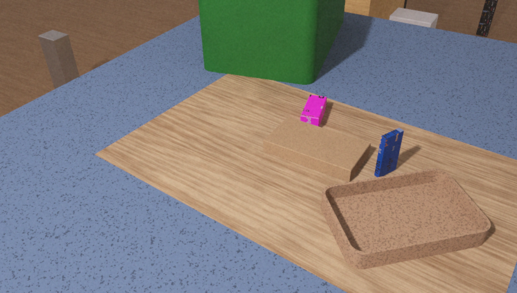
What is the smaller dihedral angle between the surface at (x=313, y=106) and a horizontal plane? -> 0 deg
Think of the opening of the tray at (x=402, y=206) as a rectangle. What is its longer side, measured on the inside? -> 146 millimetres
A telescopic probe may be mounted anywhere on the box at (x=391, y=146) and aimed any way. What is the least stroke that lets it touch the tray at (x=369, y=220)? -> 20 millimetres
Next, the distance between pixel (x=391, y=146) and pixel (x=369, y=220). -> 95 millimetres
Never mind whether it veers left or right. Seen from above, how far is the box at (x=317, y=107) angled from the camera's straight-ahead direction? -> 18 deg
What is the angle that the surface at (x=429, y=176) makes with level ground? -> 90 deg
